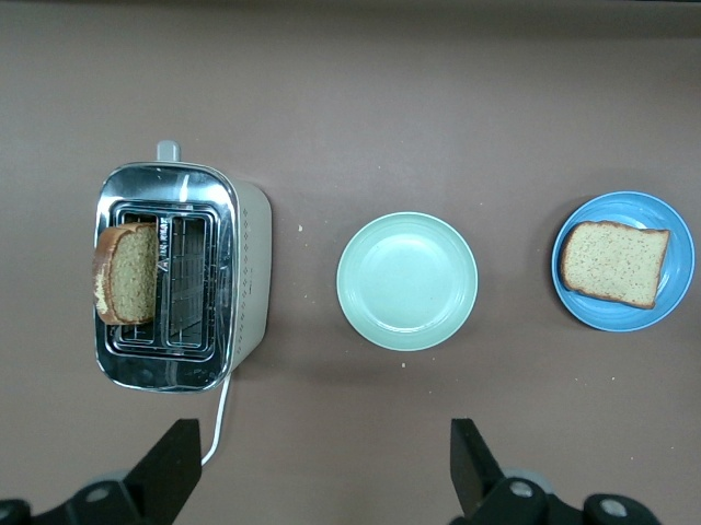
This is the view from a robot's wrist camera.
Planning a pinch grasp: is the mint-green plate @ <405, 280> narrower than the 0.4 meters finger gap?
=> Yes
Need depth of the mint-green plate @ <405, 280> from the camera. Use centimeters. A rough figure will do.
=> 62 centimeters, roughly.
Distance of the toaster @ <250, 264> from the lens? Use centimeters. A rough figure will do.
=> About 50 centimeters from the camera.
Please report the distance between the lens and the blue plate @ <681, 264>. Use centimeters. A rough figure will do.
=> Maybe 59 centimeters.
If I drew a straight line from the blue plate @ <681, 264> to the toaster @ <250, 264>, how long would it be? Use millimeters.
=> roughly 591 millimeters
